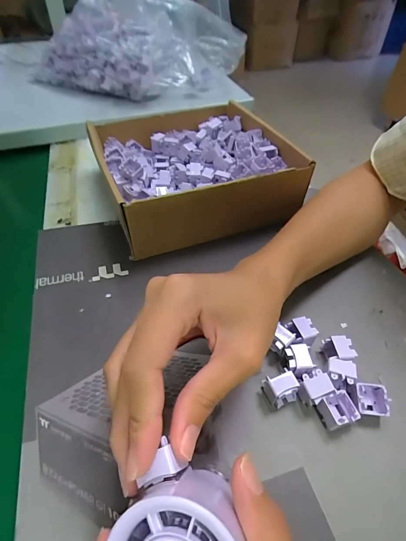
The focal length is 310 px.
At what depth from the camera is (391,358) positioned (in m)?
0.250

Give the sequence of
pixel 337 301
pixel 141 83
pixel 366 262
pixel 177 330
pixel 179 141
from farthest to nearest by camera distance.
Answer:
1. pixel 141 83
2. pixel 179 141
3. pixel 366 262
4. pixel 337 301
5. pixel 177 330

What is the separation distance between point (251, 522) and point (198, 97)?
627 mm

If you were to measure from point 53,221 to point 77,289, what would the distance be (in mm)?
128

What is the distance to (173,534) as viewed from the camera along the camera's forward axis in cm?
12.0

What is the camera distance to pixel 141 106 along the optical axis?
559 mm

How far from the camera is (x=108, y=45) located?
522 millimetres

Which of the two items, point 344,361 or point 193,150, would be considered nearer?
point 344,361

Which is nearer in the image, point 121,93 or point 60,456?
point 60,456

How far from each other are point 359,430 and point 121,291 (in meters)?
0.218

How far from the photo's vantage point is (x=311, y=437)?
210 mm

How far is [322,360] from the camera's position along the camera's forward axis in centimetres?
25.0

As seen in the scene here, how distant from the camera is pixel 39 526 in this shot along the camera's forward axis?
0.174 meters

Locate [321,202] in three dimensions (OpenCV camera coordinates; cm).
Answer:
(11.5, -6.6, 30.3)

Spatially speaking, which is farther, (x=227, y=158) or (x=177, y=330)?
(x=227, y=158)

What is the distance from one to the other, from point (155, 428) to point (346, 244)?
0.765 feet

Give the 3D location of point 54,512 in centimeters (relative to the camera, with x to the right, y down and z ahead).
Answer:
(-8.4, 13.8, 17.9)

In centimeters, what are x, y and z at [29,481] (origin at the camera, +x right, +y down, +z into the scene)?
(-10.3, 12.6, 18.7)

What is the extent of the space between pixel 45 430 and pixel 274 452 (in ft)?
0.498

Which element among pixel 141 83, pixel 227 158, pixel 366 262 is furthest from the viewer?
pixel 141 83

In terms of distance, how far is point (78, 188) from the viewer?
417mm

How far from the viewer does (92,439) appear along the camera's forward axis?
0.675ft

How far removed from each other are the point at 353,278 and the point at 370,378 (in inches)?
4.24
